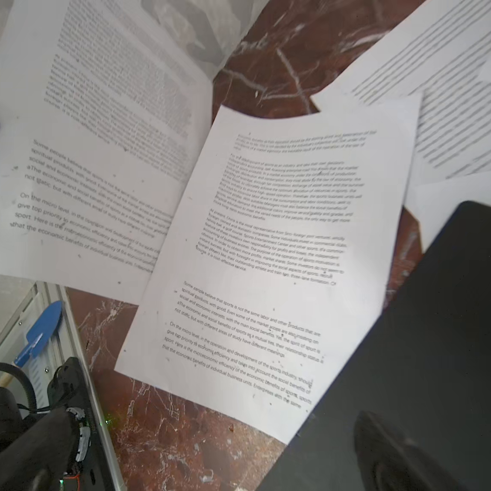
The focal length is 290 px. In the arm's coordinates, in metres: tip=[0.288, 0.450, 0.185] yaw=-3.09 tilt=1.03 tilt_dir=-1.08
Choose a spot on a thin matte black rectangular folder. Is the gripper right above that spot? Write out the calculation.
Thin matte black rectangular folder: at (471, 412)
Where the gripper would land: (335, 406)
Offset right in the image ≈ 0.081 m
Offset up in the image ≈ -0.002 m
Image right, in the arm's axes = (cos(yaw), sin(yaw)) = (cos(-3.09), sin(-3.09)) = (-0.999, -0.052)
Image up, in the arm's axes = (-sin(yaw), cos(yaw)) = (0.052, -0.999)
Move = offset right * image right + offset up * image up = 0.081 * (-0.999, -0.052) + (-0.002) * (0.052, -0.999) = (-0.081, -0.002) m
Target = tip + move = (0.288, 0.450) + (-0.081, -0.002) = (0.207, 0.448) m
Length of the move = sqrt((-0.081)^2 + (-0.002)^2) = 0.081 m
Lined up (within 0.02 m)? 0.081 >= 0.02, so no
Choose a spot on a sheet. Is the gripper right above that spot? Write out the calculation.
Sheet: at (260, 307)
Where the gripper would land: (335, 406)
Offset right in the image ≈ -0.056 m
Offset up in the image ≈ 0.082 m
Image right, in the arm's axes = (cos(yaw), sin(yaw)) = (cos(-3.09), sin(-3.09)) = (-0.999, -0.052)
Image up, in the arm's axes = (-sin(yaw), cos(yaw)) = (0.052, -0.999)
Move = offset right * image right + offset up * image up = -0.056 * (-0.999, -0.052) + 0.082 * (0.052, -0.999) = (0.060, -0.079) m
Target = tip + move = (0.288, 0.450) + (0.060, -0.079) = (0.348, 0.371) m
Length of the move = sqrt(0.060^2 + (-0.079)^2) = 0.099 m
Lined up (within 0.02 m)? 0.099 >= 0.02, so no
